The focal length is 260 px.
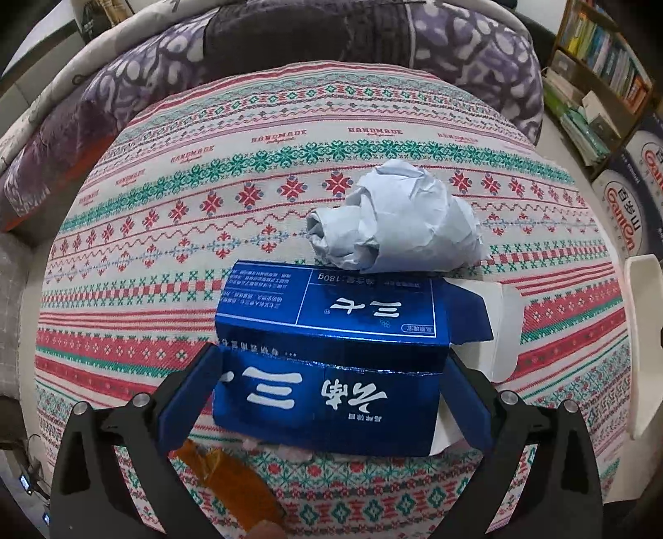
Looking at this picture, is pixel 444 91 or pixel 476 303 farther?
pixel 444 91

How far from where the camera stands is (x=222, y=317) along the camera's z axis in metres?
0.107

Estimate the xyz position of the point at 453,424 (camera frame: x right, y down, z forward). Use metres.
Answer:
(0.058, 0.068, 0.092)

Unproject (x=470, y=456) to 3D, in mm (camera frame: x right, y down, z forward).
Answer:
(80, 100, 97)

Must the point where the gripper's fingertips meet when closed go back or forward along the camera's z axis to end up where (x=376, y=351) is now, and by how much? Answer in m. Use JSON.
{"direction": "back", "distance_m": 0.035}

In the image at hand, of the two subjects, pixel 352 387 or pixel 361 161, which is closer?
pixel 352 387

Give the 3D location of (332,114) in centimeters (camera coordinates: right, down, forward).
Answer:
(0.5, -12.7, 17.4)

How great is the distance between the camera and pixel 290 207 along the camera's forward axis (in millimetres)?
150

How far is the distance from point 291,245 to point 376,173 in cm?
6.3

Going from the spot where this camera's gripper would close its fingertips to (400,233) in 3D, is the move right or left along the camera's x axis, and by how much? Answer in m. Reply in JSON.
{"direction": "right", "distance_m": 0.027}

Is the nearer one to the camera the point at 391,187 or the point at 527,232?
the point at 391,187

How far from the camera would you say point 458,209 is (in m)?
0.104

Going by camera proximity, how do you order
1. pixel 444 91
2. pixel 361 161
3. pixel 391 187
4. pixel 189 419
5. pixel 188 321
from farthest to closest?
pixel 444 91
pixel 361 161
pixel 188 321
pixel 391 187
pixel 189 419

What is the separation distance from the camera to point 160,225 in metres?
0.154

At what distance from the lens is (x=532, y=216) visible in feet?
0.472

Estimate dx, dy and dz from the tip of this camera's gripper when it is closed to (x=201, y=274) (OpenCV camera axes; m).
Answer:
(-0.075, -0.035, 0.010)

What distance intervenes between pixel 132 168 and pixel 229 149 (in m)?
0.113

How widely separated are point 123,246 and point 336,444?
19.7cm

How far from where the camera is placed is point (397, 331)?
97 millimetres

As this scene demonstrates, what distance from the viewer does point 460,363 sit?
0.086m

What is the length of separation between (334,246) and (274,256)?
0.177ft

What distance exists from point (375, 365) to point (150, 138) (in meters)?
0.288

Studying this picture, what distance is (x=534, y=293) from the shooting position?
0.126 meters

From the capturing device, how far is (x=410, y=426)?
9.2 cm

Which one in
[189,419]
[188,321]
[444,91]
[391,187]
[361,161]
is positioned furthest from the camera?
[444,91]

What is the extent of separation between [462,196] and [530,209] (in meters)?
0.067

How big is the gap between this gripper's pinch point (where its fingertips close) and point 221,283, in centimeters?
6.7
